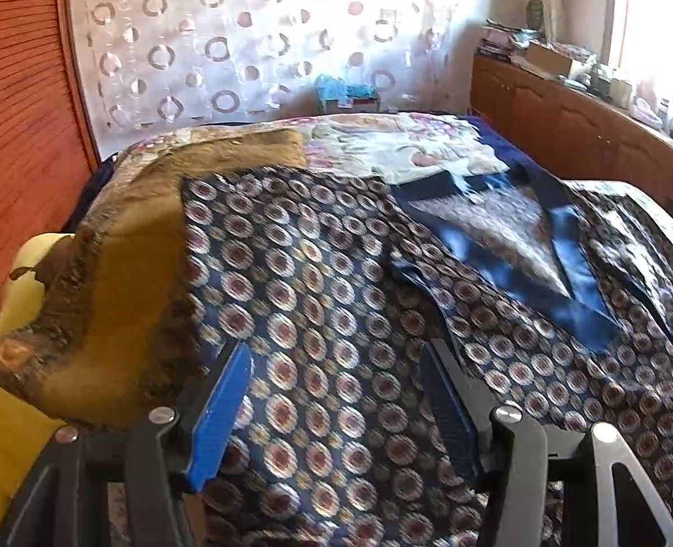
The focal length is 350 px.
Q: Find the real distance, not the image one, between the spot at pixel [372, 88] and the spot at pixel [496, 137]. I need it in centimetres.
A: 90.6 centimetres
Q: In this picture, how far from the camera is the spot at pixel [321, 140]? I need it in centimetres.
A: 111.0 centimetres
Q: Where along the depth axis is the spot at pixel [246, 463], counting from the camera? I need it in centimetres.
A: 12.0 centimetres
